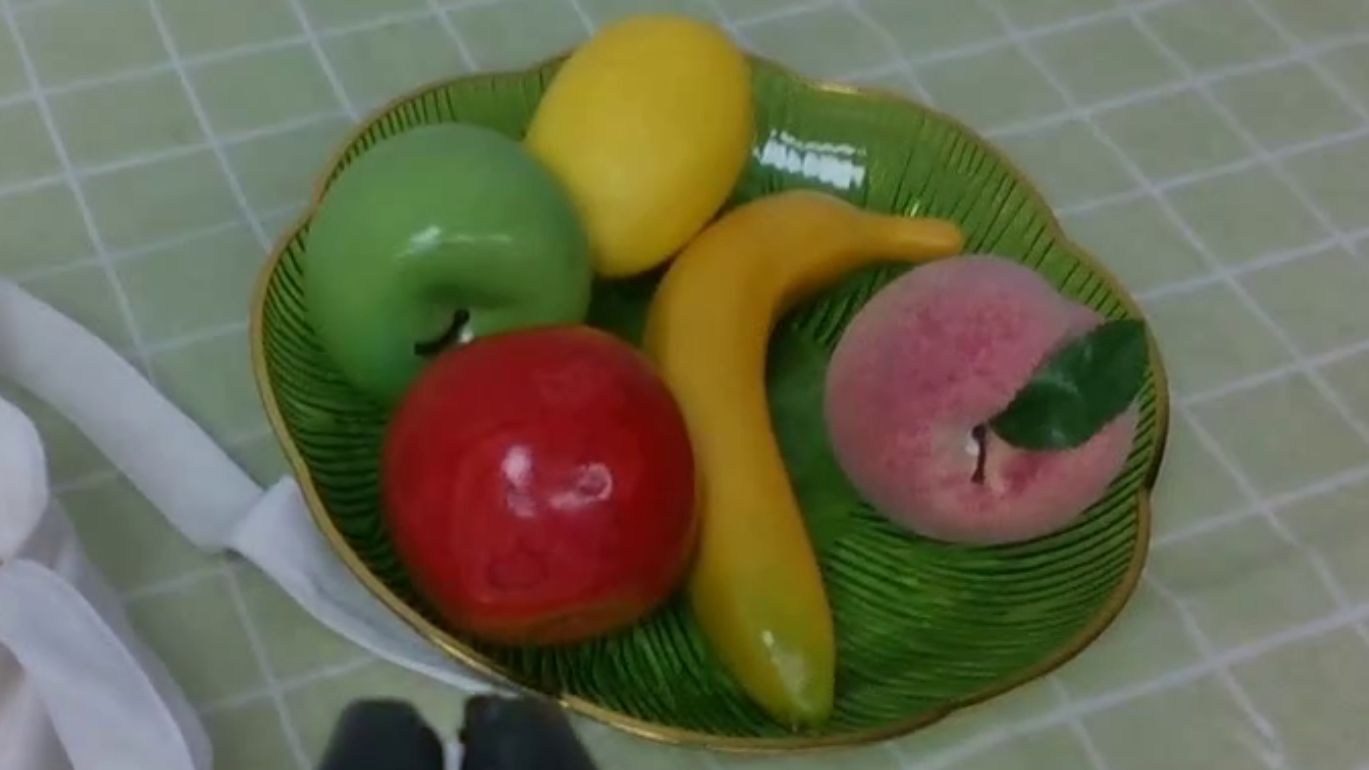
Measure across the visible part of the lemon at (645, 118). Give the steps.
True size ~ 6.4 cm
Edges: (598, 31), (703, 225)
Size in the image = sqrt((703 - 598)**2 + (225 - 31)**2) = 221 px
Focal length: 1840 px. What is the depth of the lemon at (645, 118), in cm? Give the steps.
Distance = focal length * true size / size in the image = 1840 * 6.4 / 221 = 53.3 cm
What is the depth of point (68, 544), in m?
0.42
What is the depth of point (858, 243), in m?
0.54
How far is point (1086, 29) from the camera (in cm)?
67.5
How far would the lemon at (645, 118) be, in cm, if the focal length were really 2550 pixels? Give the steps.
Distance = focal length * true size / size in the image = 2550 * 6.4 / 221 = 73.8 cm
